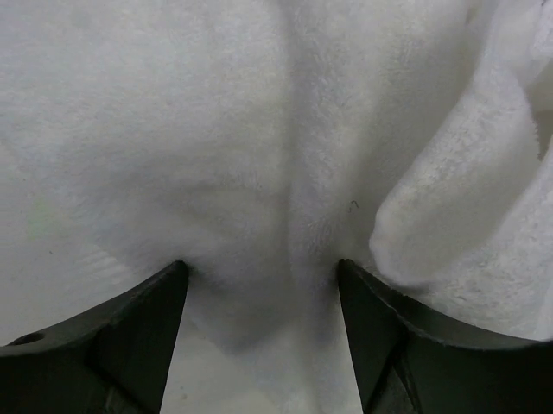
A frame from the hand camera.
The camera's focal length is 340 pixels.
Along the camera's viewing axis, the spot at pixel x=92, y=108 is one hundred twenty-six millimetres out.
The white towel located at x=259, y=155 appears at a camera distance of one hundred thirty-seven millimetres.
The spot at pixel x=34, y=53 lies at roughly one hundred twenty-one millimetres from the camera.
